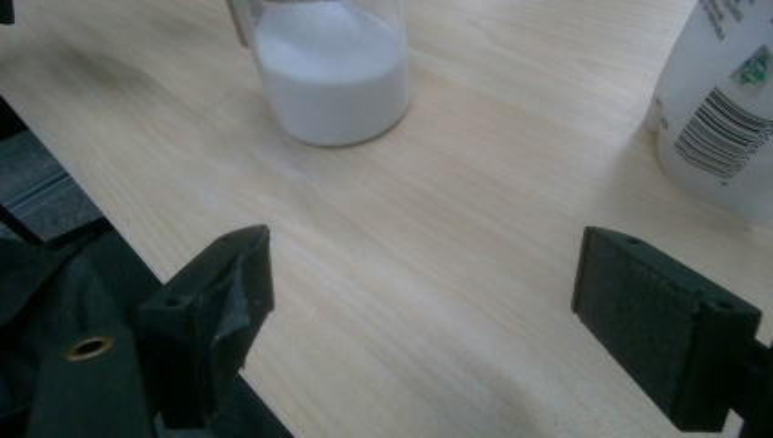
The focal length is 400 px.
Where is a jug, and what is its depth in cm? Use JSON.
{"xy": [330, 68], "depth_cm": 17.6}
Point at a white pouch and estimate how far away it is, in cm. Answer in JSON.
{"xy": [721, 101], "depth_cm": 14.3}
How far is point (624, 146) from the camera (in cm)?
19.4
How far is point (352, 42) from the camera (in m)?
0.17
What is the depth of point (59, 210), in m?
1.02
